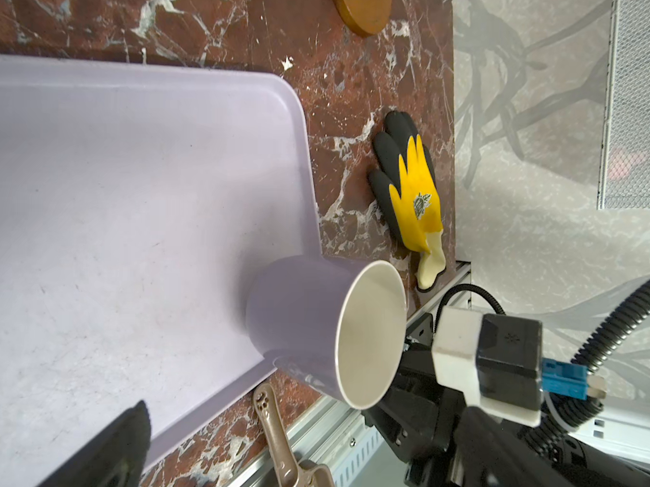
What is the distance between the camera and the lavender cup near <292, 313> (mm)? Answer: 208
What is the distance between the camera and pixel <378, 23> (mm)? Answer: 365
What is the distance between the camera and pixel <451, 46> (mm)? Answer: 553
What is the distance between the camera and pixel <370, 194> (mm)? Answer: 398
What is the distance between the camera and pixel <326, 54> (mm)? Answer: 319
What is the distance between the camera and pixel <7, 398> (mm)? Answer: 150
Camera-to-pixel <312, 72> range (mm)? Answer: 306
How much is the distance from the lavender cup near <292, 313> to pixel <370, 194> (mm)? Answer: 226
